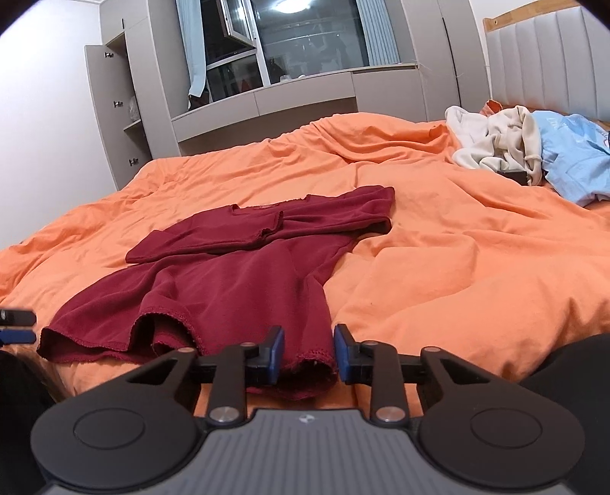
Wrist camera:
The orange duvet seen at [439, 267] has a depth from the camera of 24.4 cm.
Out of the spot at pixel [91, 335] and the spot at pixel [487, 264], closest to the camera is the spot at pixel [91, 335].
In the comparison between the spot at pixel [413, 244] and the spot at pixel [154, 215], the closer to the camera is the spot at pixel [413, 244].
